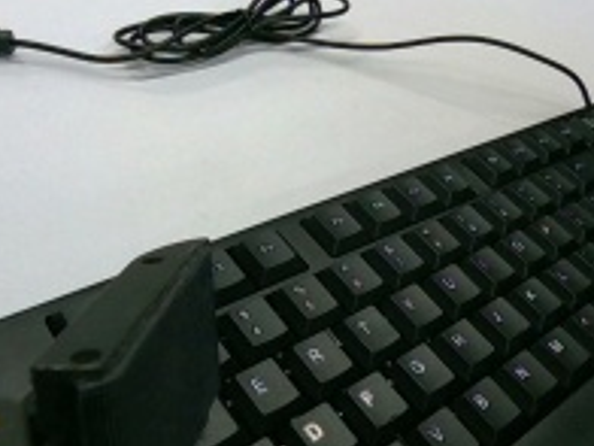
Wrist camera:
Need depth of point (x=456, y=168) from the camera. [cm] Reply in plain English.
The z-distance from the camera to point (x=456, y=168) is 26.2 cm.
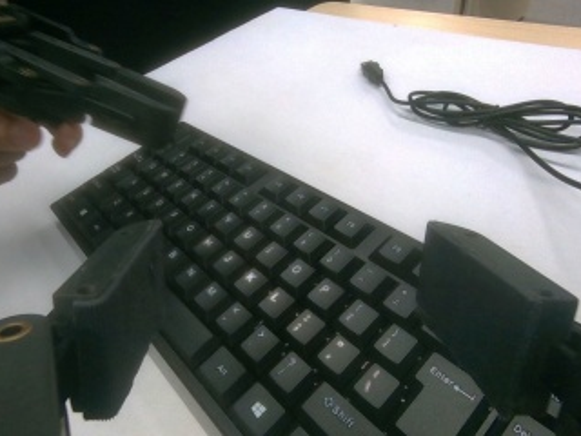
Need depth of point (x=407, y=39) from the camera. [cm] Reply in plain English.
The z-distance from the camera to point (x=407, y=39) is 42.8 cm.
